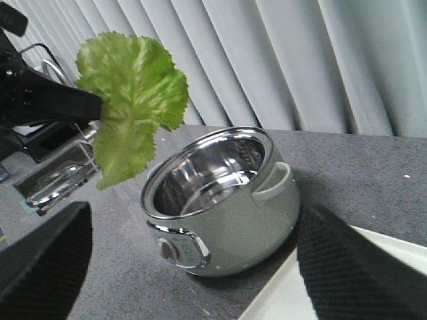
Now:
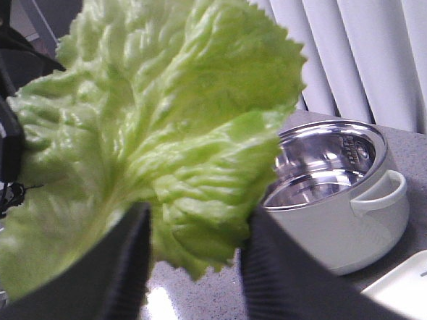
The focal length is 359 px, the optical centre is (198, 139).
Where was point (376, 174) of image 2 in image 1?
[268, 167]
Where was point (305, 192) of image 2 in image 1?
[214, 197]
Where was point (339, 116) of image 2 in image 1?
[232, 126]
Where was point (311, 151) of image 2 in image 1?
[213, 160]
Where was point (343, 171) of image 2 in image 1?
[242, 172]
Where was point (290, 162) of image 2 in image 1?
[198, 173]
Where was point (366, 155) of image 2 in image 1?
[258, 154]
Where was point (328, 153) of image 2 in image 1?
[227, 159]
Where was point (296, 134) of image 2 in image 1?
[198, 145]
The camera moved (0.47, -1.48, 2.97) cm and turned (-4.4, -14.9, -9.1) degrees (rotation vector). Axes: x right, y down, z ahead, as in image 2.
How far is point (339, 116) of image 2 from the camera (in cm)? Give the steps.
In image 1: (232, 126)
Lens distortion: small
Corrected for the turn = (232, 126) rotated by (4.4, 14.9, 9.1) degrees = (335, 110)
Disparity in y = 110 − 116 = -6 px, too small to triangulate
Estimated depth ≈ 95.9 cm
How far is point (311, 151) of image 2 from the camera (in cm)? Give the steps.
In image 1: (213, 160)
Lens distortion: small
Corrected for the turn = (213, 160) rotated by (4.4, 14.9, 9.1) degrees = (308, 143)
Disparity in y = 143 − 151 = -8 px, too small to triangulate
Estimated depth ≈ 63.5 cm
